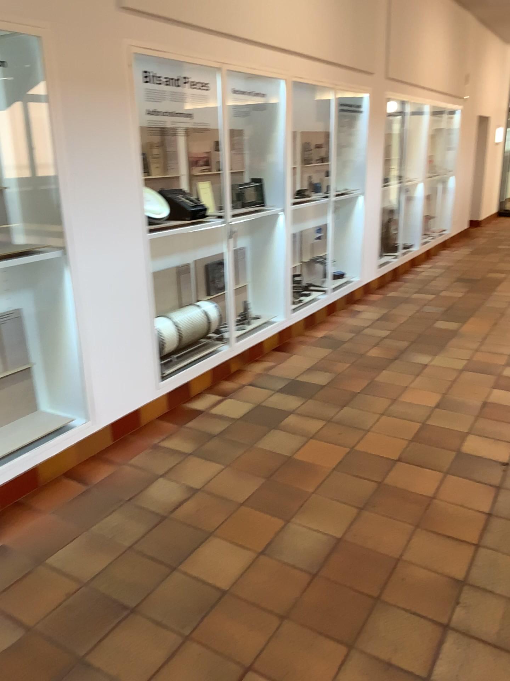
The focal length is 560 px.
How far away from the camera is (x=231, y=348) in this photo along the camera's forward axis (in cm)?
440

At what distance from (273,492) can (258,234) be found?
8.83ft

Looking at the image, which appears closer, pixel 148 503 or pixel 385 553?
pixel 385 553

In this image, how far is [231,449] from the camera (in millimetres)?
3203

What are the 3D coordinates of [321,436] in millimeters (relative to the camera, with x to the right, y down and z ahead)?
(395, 603, 3303)

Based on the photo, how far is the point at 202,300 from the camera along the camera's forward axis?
439 cm

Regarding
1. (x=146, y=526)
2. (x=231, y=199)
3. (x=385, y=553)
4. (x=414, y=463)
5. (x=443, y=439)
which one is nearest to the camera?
(x=385, y=553)

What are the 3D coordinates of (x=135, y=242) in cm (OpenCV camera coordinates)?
(-69, -53, 329)

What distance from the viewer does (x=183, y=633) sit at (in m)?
1.97

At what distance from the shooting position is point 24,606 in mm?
2105

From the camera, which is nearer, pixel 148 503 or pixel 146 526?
pixel 146 526

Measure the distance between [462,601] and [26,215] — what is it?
269 centimetres

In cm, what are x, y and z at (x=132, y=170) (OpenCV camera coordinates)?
(-68, -91, 316)

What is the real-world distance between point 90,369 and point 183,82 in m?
2.21

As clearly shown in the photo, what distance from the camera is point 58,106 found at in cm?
269

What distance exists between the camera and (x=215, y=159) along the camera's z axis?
436 centimetres

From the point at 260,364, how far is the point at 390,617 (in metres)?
2.58

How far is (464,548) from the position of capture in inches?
92.0

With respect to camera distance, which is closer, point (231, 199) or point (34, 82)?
point (34, 82)

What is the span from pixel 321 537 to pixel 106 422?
146 centimetres

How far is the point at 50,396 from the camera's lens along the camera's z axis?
330 centimetres

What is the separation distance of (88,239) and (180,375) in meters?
1.24

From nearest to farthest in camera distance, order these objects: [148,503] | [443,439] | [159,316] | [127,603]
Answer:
[127,603]
[148,503]
[443,439]
[159,316]
